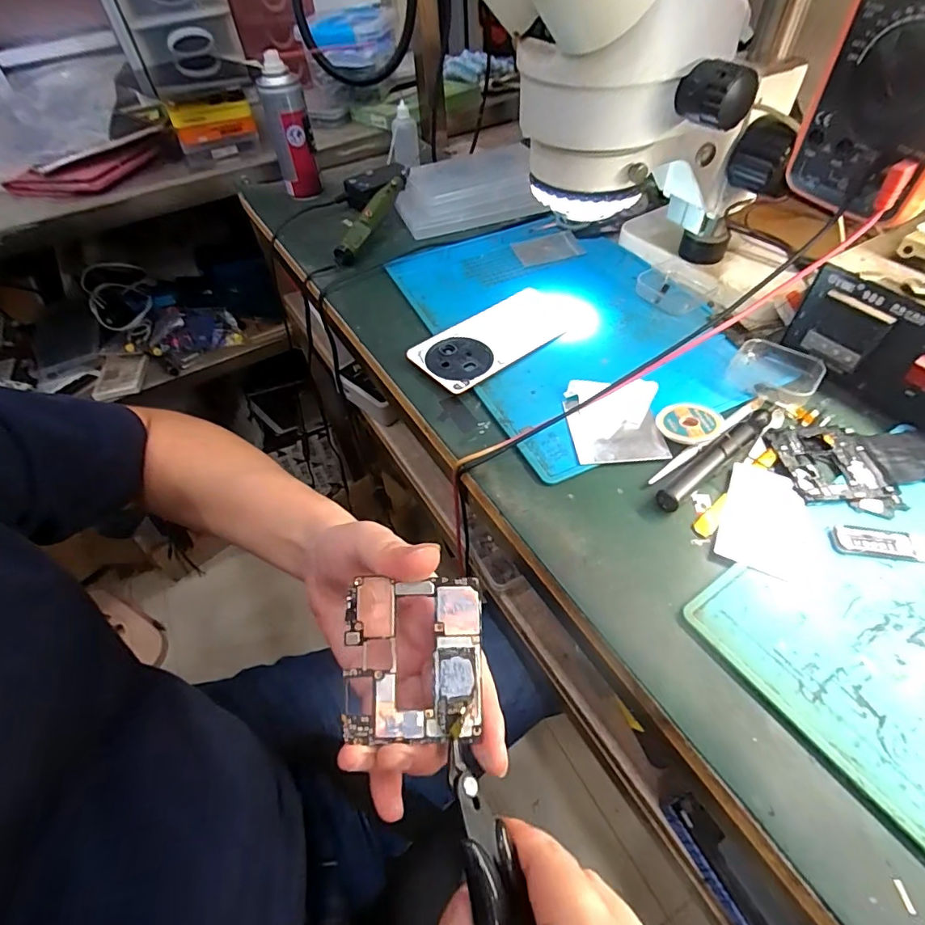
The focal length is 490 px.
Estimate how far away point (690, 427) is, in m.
0.364
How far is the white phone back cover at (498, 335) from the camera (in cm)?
45.4
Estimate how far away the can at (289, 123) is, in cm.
62.8
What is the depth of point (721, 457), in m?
0.343
